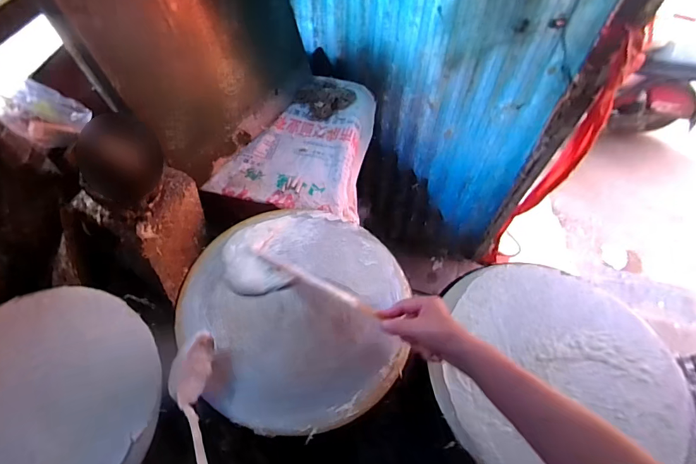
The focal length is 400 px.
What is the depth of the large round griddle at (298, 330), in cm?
64.2
